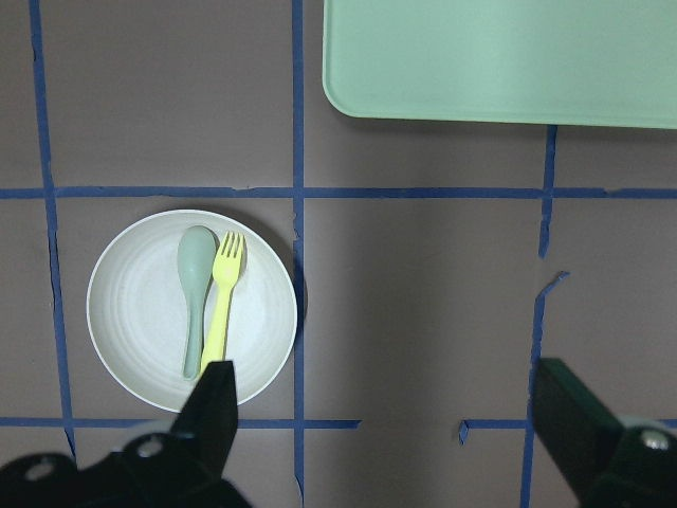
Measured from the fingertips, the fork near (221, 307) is 34.1cm away.
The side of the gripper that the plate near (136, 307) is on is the left.
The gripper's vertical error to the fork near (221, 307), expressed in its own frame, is 7.8cm down.
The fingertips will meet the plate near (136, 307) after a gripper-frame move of 22.6cm left, 8.3cm down and 31.4cm forward.
